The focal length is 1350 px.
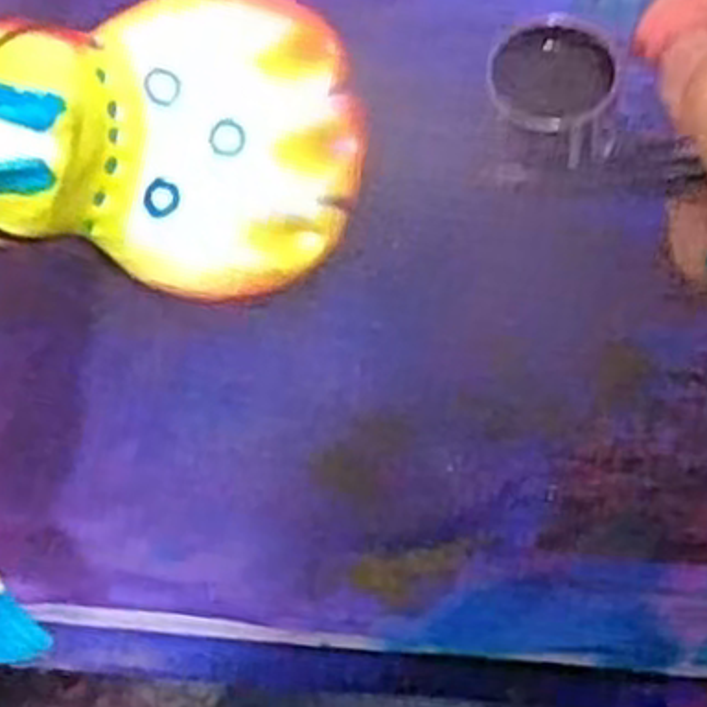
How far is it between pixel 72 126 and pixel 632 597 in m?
0.21

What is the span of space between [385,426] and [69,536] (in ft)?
0.33

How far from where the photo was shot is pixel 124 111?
0.30 meters

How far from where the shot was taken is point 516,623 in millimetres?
396

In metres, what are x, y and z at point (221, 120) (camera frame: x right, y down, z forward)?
(-0.030, -0.053, 0.312)

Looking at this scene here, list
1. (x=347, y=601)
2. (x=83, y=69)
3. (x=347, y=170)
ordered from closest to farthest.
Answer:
1. (x=83, y=69)
2. (x=347, y=170)
3. (x=347, y=601)

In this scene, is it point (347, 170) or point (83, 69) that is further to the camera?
point (347, 170)

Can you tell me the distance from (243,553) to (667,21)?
21.4cm

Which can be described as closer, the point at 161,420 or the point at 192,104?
the point at 192,104

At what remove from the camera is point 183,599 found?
401mm

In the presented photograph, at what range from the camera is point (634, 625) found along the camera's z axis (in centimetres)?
39.3

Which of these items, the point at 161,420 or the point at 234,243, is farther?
the point at 161,420

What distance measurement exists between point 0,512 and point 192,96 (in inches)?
6.60

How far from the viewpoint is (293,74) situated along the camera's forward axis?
316mm

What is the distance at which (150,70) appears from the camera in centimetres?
30.4

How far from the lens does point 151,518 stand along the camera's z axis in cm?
41.1

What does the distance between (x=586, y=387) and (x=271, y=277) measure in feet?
0.40

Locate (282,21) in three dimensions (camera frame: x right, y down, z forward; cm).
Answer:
(-1.6, -7.7, 31.6)

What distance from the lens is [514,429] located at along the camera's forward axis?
1.324 feet

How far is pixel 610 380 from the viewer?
406mm

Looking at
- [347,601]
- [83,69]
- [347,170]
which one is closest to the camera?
[83,69]

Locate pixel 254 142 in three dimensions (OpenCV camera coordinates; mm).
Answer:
(-23, -49, 316)

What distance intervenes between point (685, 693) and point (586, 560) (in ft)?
0.19
